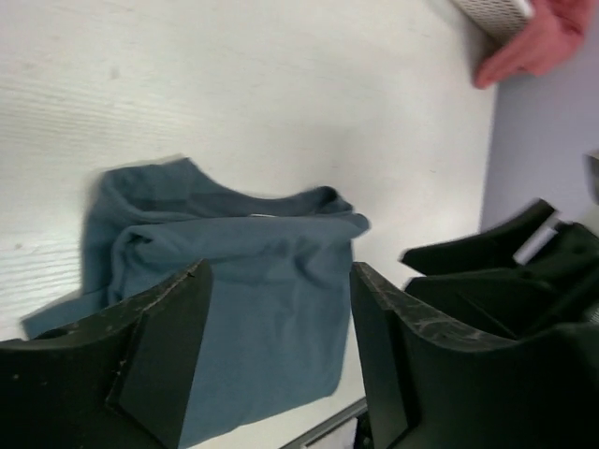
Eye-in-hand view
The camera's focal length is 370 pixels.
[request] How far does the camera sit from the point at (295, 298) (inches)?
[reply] 12.6in.
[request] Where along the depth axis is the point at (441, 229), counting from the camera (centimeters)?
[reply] 56.3cm.
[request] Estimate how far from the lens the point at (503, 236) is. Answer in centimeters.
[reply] 28.9cm.
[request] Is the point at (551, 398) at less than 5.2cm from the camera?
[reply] Yes.
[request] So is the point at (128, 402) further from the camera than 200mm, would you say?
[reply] No.
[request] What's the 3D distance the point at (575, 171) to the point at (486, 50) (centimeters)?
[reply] 24.6cm.
